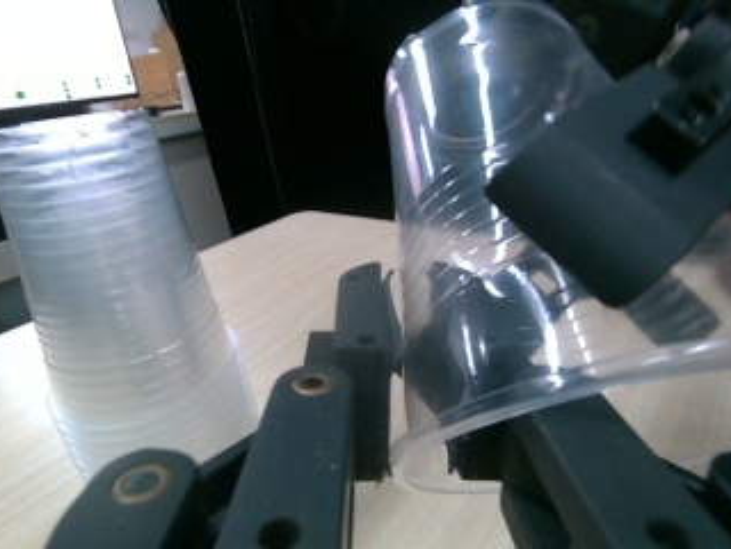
1. Range to the spot at pixel (215,481), in centimetres? No need to be exact. Number only.
6
2. Looking at this photo, would you say the spot at pixel (5,181) is nearer to the camera than the spot at pixel (69,442)?
yep
3. How far does the spot at pixel (5,390) lie from the point of view of this shot, in centimetres? No need to be exact. Number only.
36
4. Estimate the camera's range to the spot at pixel (332,248). [centimetres] No need to be exact. Number only.
56
